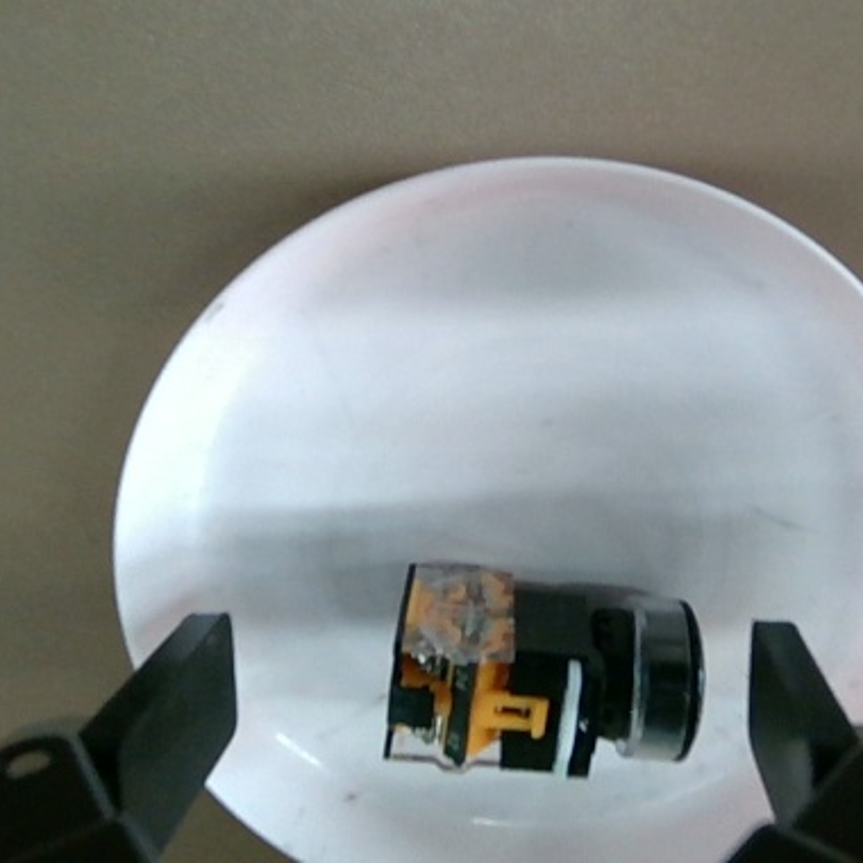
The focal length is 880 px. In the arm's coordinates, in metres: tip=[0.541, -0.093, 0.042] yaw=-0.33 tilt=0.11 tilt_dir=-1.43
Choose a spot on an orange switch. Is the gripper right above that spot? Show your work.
Orange switch: pixel (539, 684)
Going straight down, the gripper lands at: (499, 531)
Error right in the image ≈ 0.008 m
Error up in the image ≈ -0.020 m
Image right, in the arm's axes = (cos(yaw), sin(yaw)) = (cos(-0.33), sin(-0.33)) = (0.946, -0.324)
Image up, in the arm's axes = (-sin(yaw), cos(yaw)) = (0.324, 0.946)
Move = error right × image right + error up × image up = 0.008 × (0.946, -0.324) + (-0.020) × (0.324, 0.946) = (0.001, -0.022) m
Goal = tip + move = (0.541, -0.093) + (0.001, -0.022) = (0.542, -0.115) m
Distance to move = √(0.001² + (-0.022)²) = 0.022 m
Lined up (within 0.02 m)? 0.022 ≥ 0.02, so no
